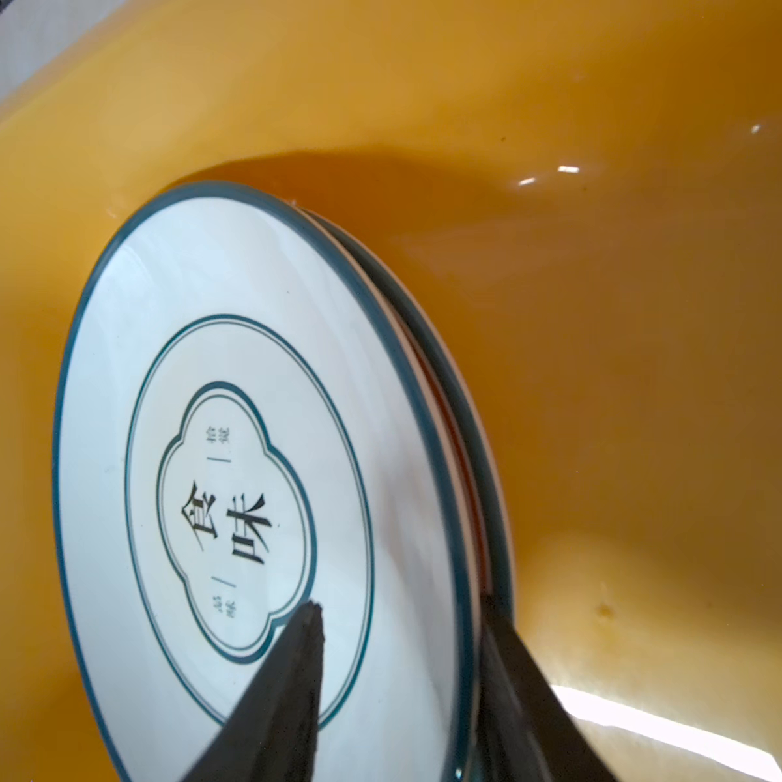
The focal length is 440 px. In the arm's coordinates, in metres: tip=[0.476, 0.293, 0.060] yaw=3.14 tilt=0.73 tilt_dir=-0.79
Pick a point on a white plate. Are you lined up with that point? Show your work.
White plate: pixel (257, 481)
Where the gripper would land if lowered vertically: (413, 603)
Error right in the image ≈ -0.058 m
Error up in the image ≈ 0.020 m
Image right, in the arm's axes = (cos(yaw), sin(yaw)) = (cos(3.14), sin(3.14)) = (-1.000, 0.002)
Image up, in the arm's axes = (-sin(yaw), cos(yaw)) = (-0.002, -1.000)
Move = error right × image right + error up × image up = -0.058 × (-1.000, 0.002) + 0.020 × (-0.002, -1.000) = (0.058, -0.020) m
Target = tip + move = (0.476, 0.293) + (0.058, -0.020) = (0.534, 0.273) m
Distance to move = √(0.058² + (-0.020)²) = 0.061 m
Lined up (within 0.02 m)? 0.061 ≥ 0.02, so no
